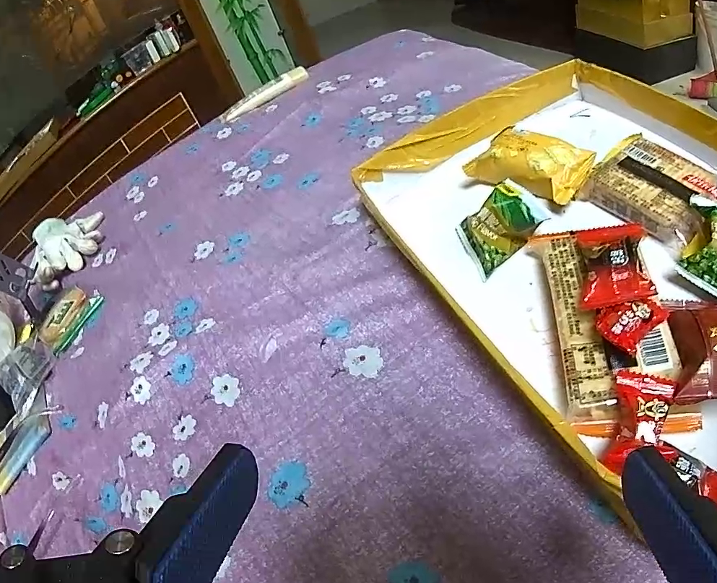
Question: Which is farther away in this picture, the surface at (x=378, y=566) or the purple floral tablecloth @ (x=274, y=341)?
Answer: purple floral tablecloth @ (x=274, y=341)

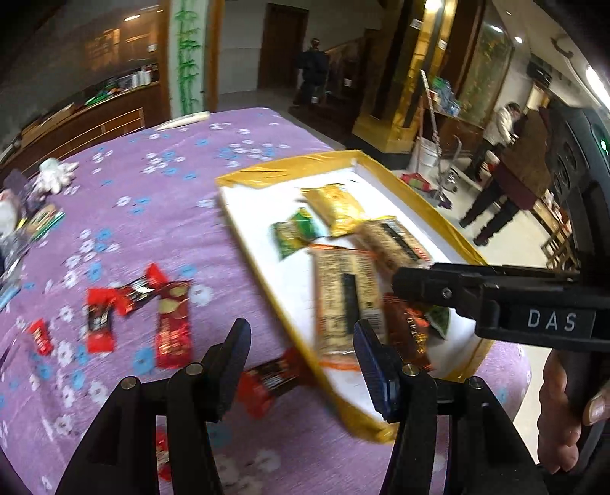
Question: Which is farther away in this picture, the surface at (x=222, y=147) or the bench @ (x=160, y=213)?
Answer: surface at (x=222, y=147)

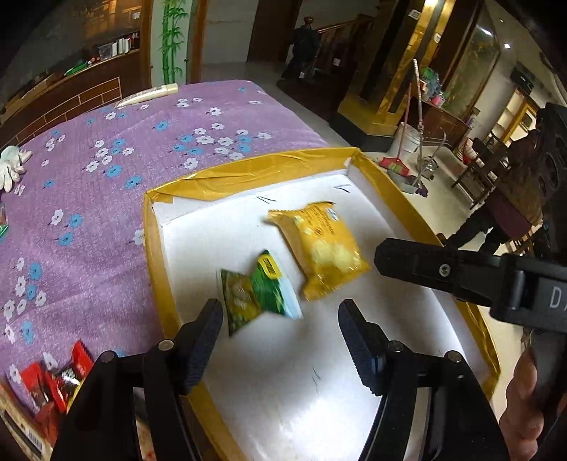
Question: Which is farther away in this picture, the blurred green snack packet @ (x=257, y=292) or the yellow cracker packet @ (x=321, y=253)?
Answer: yellow cracker packet

